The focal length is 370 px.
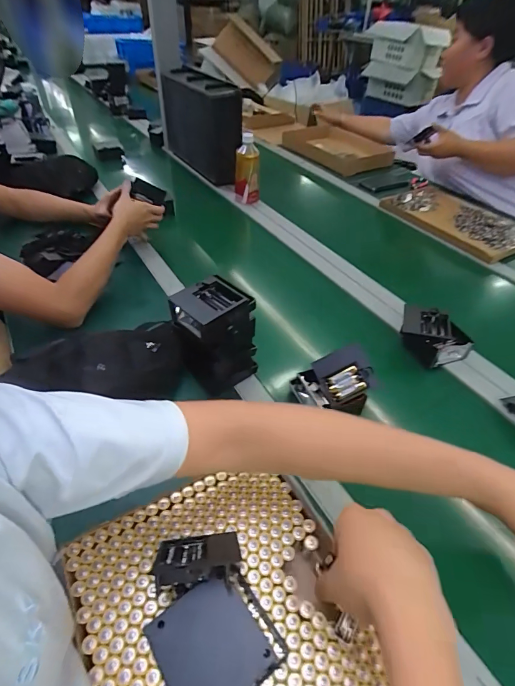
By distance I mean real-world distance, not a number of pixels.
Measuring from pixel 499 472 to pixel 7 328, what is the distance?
0.827 metres

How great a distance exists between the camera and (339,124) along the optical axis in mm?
1664

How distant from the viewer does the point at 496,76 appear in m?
1.228

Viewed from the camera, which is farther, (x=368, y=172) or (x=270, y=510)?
(x=368, y=172)

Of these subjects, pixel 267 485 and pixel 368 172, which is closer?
pixel 267 485

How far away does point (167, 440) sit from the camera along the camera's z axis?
1.048ft

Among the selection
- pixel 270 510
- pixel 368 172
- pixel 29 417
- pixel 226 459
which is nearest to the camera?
pixel 29 417

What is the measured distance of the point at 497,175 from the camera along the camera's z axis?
3.731 ft

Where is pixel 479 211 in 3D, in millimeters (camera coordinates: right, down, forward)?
(685, -406, 1141)

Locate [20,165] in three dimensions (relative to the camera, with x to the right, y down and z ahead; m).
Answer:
(-0.780, -0.583, 1.217)

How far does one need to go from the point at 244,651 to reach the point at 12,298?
67.5cm

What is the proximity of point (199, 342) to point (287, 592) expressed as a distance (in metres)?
0.323

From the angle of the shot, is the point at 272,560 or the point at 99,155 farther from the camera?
the point at 99,155

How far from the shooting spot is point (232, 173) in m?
1.237

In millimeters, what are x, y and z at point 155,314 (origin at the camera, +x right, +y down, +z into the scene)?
(-221, -61, 800)

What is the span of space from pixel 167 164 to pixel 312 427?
1595 millimetres

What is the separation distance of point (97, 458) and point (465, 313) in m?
1.724

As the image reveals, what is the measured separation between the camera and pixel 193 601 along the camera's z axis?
0.326 metres

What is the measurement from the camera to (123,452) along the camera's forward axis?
30.1 centimetres

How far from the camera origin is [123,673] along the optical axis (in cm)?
32.2

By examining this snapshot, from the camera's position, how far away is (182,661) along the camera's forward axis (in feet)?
0.981

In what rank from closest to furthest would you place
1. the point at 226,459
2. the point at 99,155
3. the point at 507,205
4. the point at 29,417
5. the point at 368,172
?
the point at 29,417 < the point at 226,459 < the point at 507,205 < the point at 368,172 < the point at 99,155

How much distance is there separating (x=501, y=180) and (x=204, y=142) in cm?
96.4
